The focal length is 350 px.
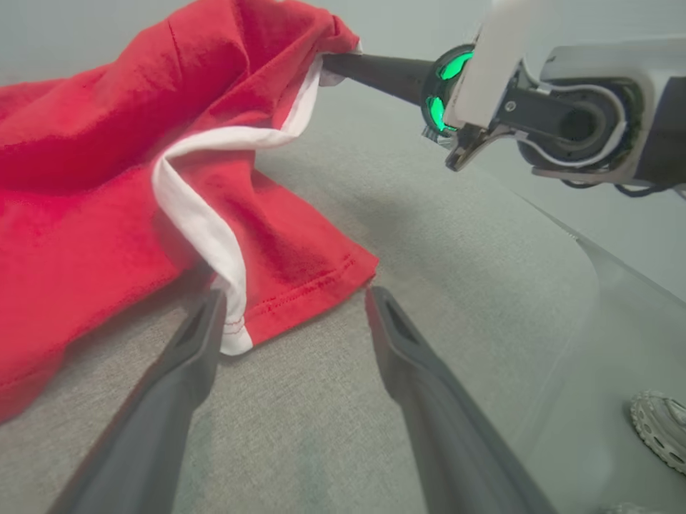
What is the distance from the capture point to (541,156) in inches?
7.41

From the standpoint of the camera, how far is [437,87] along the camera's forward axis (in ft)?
0.633

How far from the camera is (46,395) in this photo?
121 millimetres

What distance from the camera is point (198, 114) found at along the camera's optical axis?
0.187 metres

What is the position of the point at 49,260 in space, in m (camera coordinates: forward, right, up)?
(0.138, -0.129, -0.001)

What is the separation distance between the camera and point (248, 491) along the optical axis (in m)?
0.134

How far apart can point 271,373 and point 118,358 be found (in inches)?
2.87

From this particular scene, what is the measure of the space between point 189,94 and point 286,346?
14.4cm

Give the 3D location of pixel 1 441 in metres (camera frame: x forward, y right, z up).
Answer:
(0.105, -0.122, -0.067)

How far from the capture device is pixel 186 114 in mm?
183

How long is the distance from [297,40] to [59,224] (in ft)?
0.504

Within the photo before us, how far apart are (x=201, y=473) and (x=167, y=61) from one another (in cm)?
18.9

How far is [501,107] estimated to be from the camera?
0.576ft

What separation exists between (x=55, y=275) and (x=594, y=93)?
253 mm

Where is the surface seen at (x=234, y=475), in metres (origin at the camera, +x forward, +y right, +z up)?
(0.136, -0.044, -0.091)

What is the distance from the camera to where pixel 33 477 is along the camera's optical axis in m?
0.103

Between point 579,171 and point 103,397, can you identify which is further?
point 579,171

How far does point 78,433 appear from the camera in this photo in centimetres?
11.8

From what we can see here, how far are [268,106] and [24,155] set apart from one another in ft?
0.399
